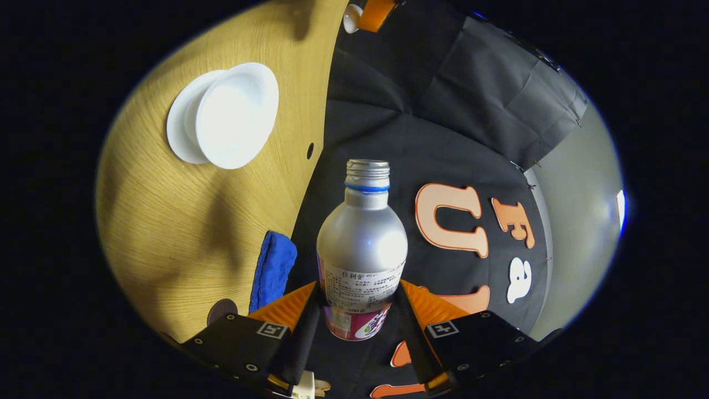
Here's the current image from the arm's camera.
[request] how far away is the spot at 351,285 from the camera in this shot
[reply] The depth is 9.4 centimeters.
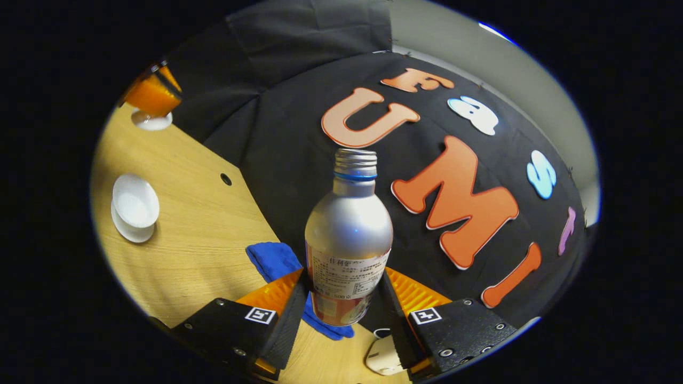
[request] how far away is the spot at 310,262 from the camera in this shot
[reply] The depth is 10.7 centimeters.
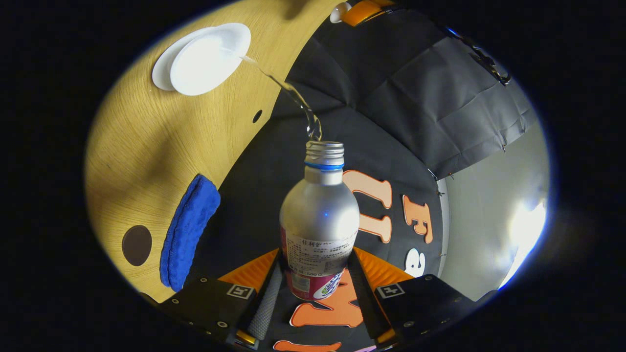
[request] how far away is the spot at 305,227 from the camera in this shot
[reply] The depth is 9.0 centimeters.
